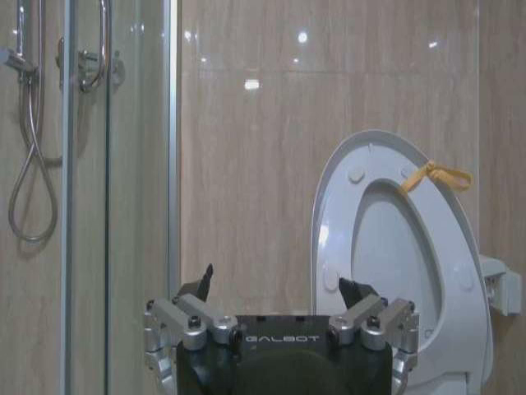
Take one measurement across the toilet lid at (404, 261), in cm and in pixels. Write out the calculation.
Real size ≈ 37.8 cm
Endpoints: (311, 264), (477, 260)
Size in pixels = √((477 - 311)² + (264 - 260)²) = 166 px
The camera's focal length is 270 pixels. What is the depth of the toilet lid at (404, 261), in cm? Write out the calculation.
Distance = focal length · real size / size in pixels = 270 · 37.8 / 166 = 61.5 cm
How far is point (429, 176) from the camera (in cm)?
65.8
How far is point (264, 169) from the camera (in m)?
0.936
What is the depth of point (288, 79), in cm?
94.7
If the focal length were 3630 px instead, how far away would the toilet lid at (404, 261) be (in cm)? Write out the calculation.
Distance = focal length · real size / size in pixels = 3630 · 37.8 / 166 = 826.6 cm
